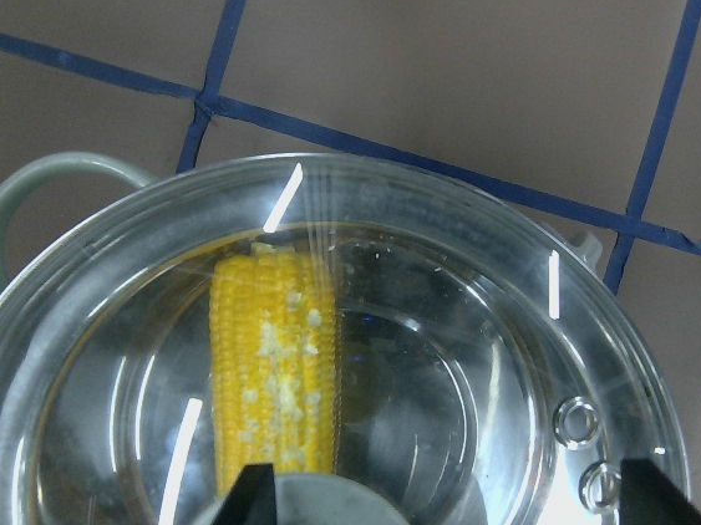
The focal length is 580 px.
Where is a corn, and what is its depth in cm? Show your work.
Location: (272, 300)
Edges: (212, 368), (335, 368)
Apparent size = 335 - 212 = 123 px
Actual size ≈ 4.6 cm
Depth = focal length × actual size / apparent size = 580 × 4.6 / 123 = 21.7 cm
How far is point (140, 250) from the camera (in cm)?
18.3
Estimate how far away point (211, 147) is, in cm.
30.9
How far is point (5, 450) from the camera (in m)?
0.19
